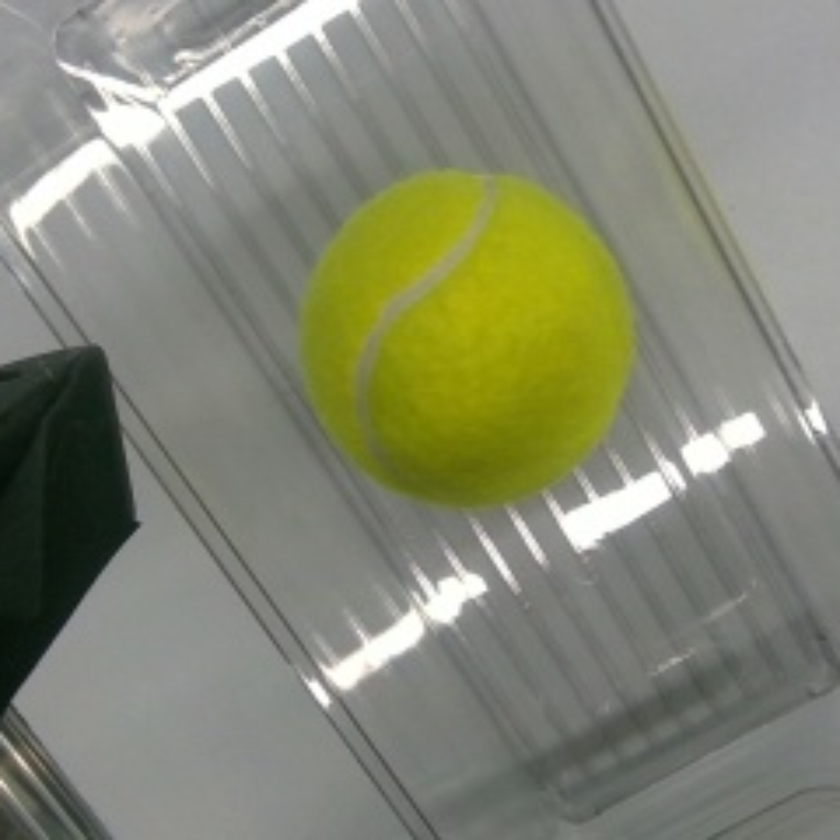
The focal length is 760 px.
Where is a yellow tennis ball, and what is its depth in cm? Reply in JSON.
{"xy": [467, 320], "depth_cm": 12.6}
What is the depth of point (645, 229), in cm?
18.9
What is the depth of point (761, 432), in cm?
20.0
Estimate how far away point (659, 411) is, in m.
0.198
